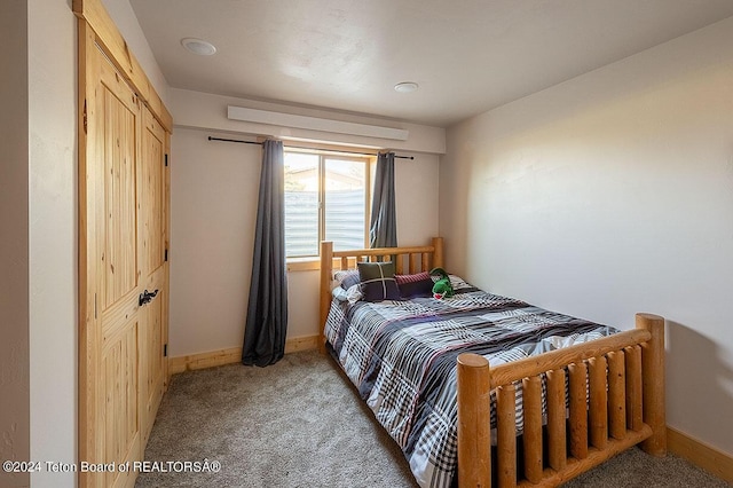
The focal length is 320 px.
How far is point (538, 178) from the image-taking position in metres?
2.65

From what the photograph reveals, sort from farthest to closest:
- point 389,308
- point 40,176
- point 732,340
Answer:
point 389,308, point 732,340, point 40,176

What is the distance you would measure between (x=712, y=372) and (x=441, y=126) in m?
2.95

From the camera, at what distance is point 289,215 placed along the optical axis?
3305 mm

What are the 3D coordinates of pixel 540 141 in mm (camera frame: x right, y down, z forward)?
(1410, -833, 2629)

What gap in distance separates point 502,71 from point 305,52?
1.36 meters

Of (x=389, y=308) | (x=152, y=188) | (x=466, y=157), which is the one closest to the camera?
(x=152, y=188)

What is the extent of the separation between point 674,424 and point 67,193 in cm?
310

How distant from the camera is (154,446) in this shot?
1.90m

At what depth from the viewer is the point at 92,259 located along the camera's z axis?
1.14 m

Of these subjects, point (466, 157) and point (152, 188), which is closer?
point (152, 188)

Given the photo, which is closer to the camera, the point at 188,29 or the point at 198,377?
the point at 188,29

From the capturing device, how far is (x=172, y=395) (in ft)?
7.97

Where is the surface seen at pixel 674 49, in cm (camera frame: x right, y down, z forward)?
(175, -111, 184)

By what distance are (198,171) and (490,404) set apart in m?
2.78

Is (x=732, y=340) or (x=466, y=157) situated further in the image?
(x=466, y=157)

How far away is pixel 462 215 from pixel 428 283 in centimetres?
89

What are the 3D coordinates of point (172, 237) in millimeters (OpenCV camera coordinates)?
(-1644, -53, 2740)

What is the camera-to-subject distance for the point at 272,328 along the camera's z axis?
2971 mm

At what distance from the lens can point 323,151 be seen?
3354mm

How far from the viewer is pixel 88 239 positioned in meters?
1.11

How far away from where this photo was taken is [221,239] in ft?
9.58

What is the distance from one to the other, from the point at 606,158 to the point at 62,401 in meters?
2.99
